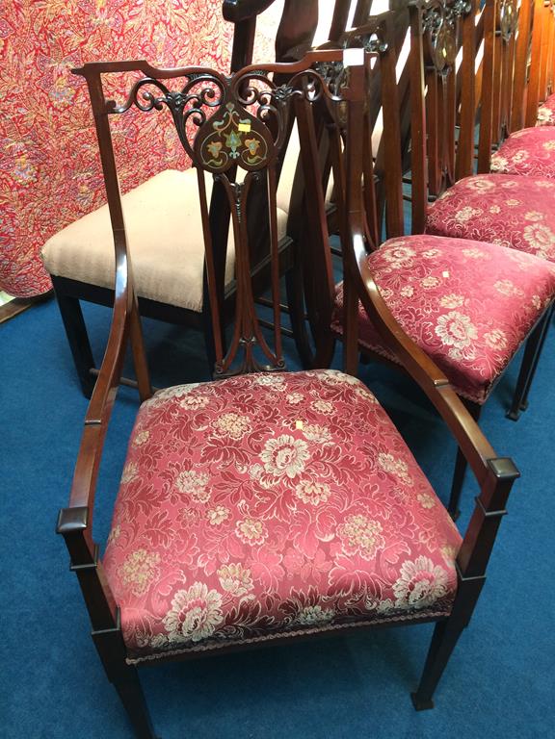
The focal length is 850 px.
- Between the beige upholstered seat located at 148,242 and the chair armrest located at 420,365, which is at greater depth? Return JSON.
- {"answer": "beige upholstered seat"}
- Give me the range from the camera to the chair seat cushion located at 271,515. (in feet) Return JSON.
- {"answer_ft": 4.2}
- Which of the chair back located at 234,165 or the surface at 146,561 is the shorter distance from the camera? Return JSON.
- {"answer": "surface at 146,561"}
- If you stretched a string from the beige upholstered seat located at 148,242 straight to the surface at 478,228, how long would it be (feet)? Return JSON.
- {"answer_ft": 2.6}
